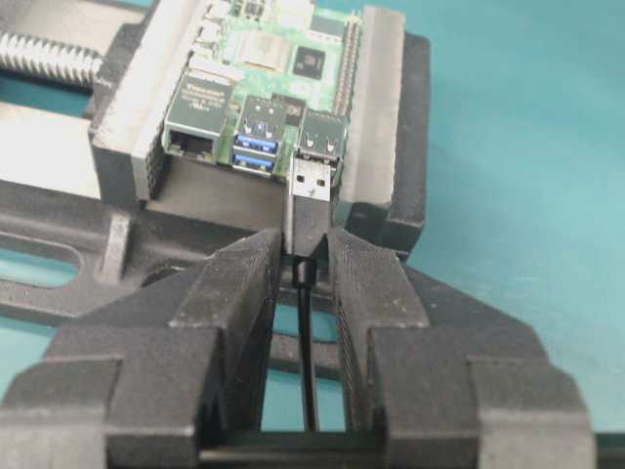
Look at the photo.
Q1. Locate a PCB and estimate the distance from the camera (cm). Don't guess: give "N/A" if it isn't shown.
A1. (284,50), 23.4 cm

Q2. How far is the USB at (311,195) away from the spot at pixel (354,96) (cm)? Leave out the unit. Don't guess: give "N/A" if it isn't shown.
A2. 6.8

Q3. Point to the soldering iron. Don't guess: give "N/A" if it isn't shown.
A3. N/A

